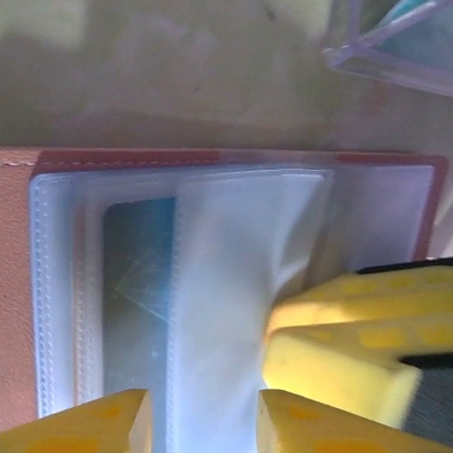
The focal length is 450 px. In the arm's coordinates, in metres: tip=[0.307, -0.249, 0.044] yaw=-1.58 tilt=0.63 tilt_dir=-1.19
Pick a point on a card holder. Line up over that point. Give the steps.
Card holder: pixel (210, 243)
Spot straight below the gripper: (161, 346)
Offset right in the picture ~ 0.014 m
Offset up in the picture ~ 0.024 m
Picture right, in the arm's axes = (cos(yaw), sin(yaw)) = (cos(-1.58), sin(-1.58)) = (-0.009, -1.000)
Picture up, in the arm's axes = (-sin(yaw), cos(yaw)) = (1.000, -0.009)
Move = offset right * picture right + offset up * picture up = 0.014 * (-0.009, -1.000) + 0.024 * (1.000, -0.009) = (0.024, -0.014) m
Goal = tip + move = (0.307, -0.249) + (0.024, -0.014) = (0.331, -0.263) m
Length of the move = sqrt(0.024**2 + (-0.014)**2) = 0.028 m
Lined up before moving (within 0.02 m)? 0.028 >= 0.02, so no
